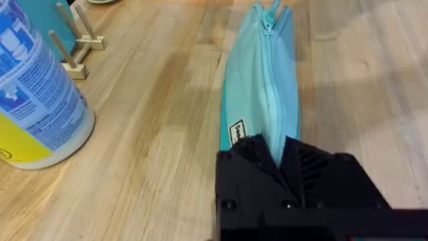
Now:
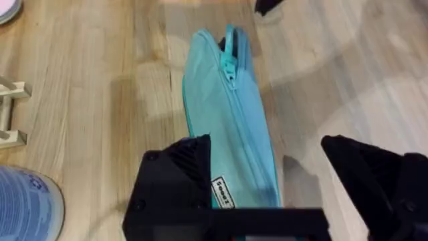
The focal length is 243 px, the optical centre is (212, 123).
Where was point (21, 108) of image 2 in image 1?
[93, 55]
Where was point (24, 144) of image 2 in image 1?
[84, 79]
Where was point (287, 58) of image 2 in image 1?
[336, 64]
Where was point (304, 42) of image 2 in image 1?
[358, 55]
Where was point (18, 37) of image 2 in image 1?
[112, 13]
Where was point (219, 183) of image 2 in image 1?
[237, 126]
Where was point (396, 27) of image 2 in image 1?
out of view
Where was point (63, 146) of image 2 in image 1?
[112, 88]
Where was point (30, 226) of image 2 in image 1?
[61, 116]
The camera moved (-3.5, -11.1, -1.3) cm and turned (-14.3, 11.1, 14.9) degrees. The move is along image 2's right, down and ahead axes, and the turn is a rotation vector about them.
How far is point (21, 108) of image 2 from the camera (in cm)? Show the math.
Same point in image 1: (93, 55)
Lens distortion: small
Without the rotation = (93, 55) rotated by (14.3, -11.1, -14.9) degrees = (-16, 18)
Shift in y = 18 - 108 = -90 px
Pixels from centre = 18 - 123 = -105 px
Depth = (focal length · move down - pixels from centre · move ahead) / shift = (243 · (-11.1) - (-105) · (-1.3)) / (-90) = (-2697.3 - 136.5) / (-90) = -2833.8 / (-90) = 31.5 cm
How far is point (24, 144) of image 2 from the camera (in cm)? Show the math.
Same point in image 1: (84, 79)
Lens distortion: small
Without the rotation = (84, 79) rotated by (14.3, -11.1, -14.9) degrees = (-14, 51)
Shift in y = 51 - 144 = -93 px
Pixels from centre = 51 - 123 = -72 px
Depth = (focal length · move down - pixels from centre · move ahead) / shift = (243 · (-11.1) - (-72) · (-1.3)) / (-93) = (-2697.3 - 93.6) / (-93) = -2790.9 / (-93) = 30.0 cm
